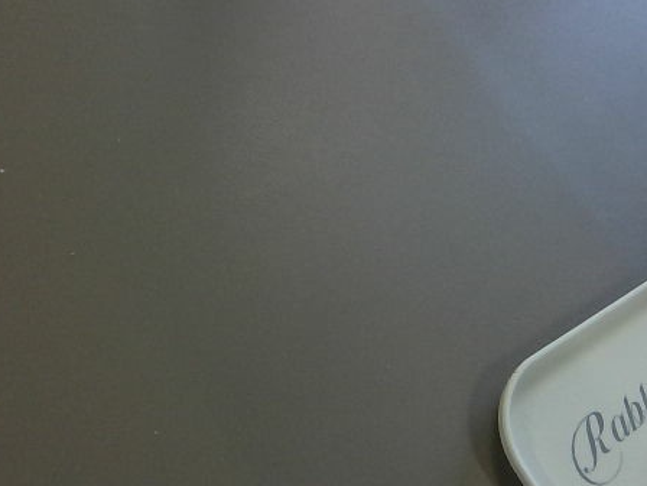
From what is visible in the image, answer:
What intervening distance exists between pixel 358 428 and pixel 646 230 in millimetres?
194

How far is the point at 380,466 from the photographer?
272mm

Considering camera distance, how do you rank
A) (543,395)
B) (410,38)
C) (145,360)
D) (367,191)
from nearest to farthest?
(145,360), (543,395), (367,191), (410,38)

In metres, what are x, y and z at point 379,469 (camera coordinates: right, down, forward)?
(0.023, 0.092, 0.271)

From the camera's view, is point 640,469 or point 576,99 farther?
point 576,99

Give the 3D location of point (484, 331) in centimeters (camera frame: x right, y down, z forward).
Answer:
(7.5, 4.1, 30.7)

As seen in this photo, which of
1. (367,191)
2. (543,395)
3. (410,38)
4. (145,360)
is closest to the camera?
(145,360)

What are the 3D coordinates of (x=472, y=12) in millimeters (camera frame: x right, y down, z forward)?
(90, -138, 398)

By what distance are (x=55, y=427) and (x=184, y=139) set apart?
138mm

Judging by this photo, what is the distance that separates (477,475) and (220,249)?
147mm

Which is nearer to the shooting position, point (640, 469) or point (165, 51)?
point (640, 469)

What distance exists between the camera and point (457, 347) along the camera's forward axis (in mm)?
301

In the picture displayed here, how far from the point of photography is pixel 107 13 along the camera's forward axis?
0.346 m

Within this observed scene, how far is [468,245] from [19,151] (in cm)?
20.9

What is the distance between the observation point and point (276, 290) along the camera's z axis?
29.8cm

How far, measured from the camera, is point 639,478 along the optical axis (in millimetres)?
288

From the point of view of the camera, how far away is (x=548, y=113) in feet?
1.228

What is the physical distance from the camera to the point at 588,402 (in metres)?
0.299

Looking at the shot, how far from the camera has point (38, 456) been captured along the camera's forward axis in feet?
0.828

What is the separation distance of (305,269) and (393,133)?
92 mm

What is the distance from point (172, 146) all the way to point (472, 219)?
5.88 inches

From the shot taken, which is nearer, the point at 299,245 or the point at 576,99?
the point at 299,245

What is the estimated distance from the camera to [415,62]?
0.371 m
